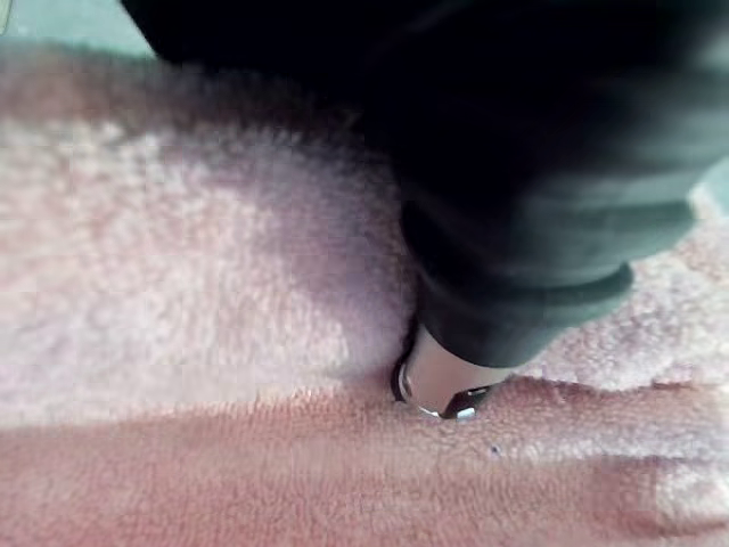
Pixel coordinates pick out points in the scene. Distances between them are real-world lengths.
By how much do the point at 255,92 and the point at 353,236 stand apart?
0.036m

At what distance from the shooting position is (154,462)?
3.95 inches

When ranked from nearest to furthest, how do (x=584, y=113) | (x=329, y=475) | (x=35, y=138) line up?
(x=584, y=113)
(x=35, y=138)
(x=329, y=475)

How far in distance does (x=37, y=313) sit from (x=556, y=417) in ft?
0.430

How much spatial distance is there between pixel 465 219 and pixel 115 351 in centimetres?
8.8

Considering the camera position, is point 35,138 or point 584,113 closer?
point 584,113

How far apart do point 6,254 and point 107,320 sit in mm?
23

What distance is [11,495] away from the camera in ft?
0.273

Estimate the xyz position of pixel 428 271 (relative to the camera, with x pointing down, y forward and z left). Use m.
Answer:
(-0.003, 0.065, -0.011)

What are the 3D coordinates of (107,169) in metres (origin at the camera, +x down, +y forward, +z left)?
(-0.024, 0.070, 0.055)

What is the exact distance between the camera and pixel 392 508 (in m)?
0.104

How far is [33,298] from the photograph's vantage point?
0.074m

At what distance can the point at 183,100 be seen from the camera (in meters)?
0.067

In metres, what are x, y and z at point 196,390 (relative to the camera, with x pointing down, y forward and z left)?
(0.030, 0.100, 0.051)

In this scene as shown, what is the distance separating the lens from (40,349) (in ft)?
0.260

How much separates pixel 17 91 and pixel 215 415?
0.092m

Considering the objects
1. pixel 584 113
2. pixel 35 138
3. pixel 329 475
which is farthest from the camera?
pixel 329 475

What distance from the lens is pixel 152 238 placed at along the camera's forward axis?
7.6 cm

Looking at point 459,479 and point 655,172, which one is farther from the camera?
point 459,479

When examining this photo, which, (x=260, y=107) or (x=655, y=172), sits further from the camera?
(x=260, y=107)

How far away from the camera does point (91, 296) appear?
0.078 m

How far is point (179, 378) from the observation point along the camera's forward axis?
94 millimetres

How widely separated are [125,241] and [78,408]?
5.1 centimetres
